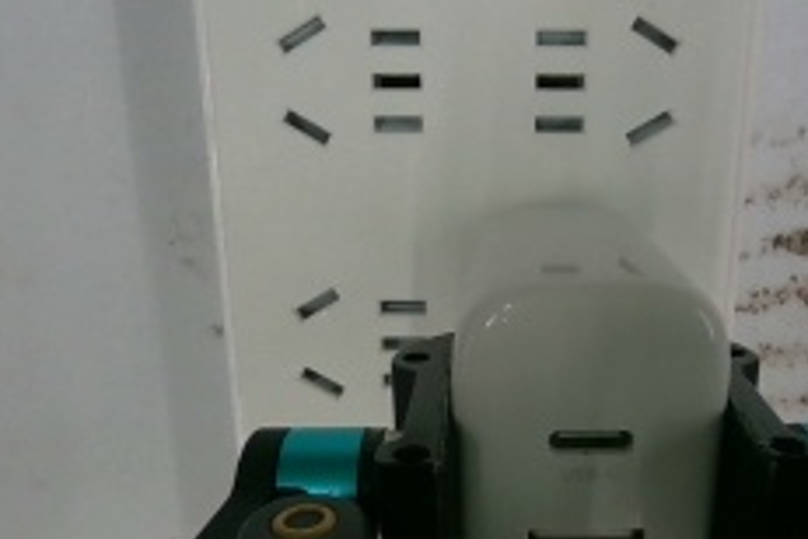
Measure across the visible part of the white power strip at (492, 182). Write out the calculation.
Real size ≈ 8.2 cm
Opposite edges: (218, 182), (736, 182)
Apparent size = 736 - 218 = 518 px
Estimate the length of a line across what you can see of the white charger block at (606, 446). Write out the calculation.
Real size ≈ 3.0 cm
Opposite edges: (458, 434), (716, 455)
Apparent size = √((716 - 458)² + (455 - 434)²) = 259 px
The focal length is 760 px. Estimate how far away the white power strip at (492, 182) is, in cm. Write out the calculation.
Distance from the camera = focal length · real size / apparent size = 760 · 8.2 / 518 = 12.0 cm
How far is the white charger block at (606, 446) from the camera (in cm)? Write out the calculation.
Distance from the camera = focal length · real size / apparent size = 760 · 3.0 / 259 = 8.8 cm
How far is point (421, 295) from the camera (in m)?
0.126
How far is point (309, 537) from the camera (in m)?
0.069
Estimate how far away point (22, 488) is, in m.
0.168
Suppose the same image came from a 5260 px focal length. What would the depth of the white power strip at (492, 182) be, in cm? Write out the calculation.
Distance from the camera = focal length · real size / apparent size = 5260 · 8.2 / 518 = 83.3 cm
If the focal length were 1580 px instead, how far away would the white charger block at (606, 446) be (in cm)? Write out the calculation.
Distance from the camera = focal length · real size / apparent size = 1580 · 3.0 / 259 = 18.3 cm
